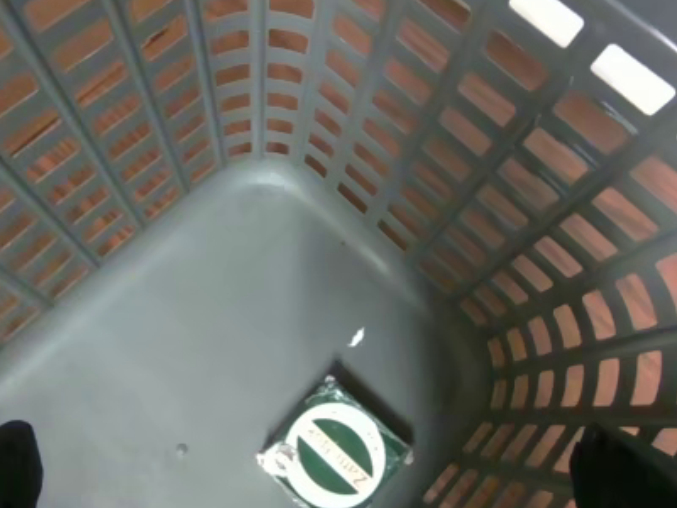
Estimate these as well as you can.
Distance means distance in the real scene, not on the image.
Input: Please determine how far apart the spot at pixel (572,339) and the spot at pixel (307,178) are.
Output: 0.190 m
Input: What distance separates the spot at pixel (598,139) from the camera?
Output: 0.203 m
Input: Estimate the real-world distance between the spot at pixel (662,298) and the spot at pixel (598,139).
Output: 0.069 m
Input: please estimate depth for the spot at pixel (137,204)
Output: 0.314 m
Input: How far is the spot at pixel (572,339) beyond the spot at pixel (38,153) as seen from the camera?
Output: 0.047 m
